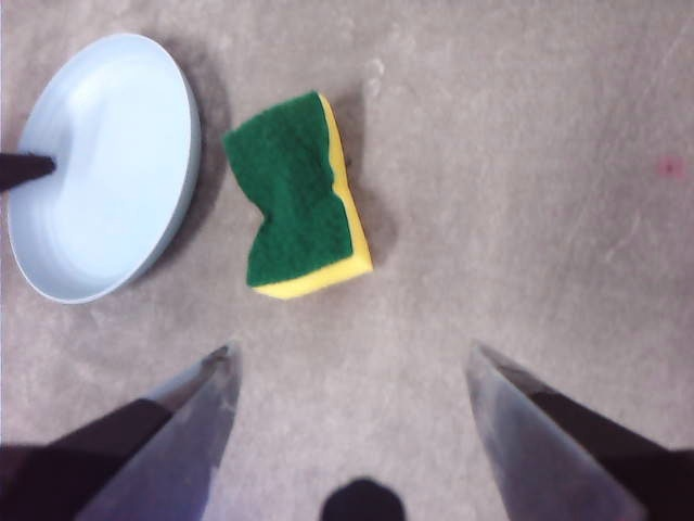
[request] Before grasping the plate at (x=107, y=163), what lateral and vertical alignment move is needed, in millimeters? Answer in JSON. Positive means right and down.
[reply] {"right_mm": -192, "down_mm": -4}
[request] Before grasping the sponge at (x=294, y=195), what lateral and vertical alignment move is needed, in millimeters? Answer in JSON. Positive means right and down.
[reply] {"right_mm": -32, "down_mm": -10}
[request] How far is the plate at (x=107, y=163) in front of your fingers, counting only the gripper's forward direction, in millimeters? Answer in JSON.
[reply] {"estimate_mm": 269}
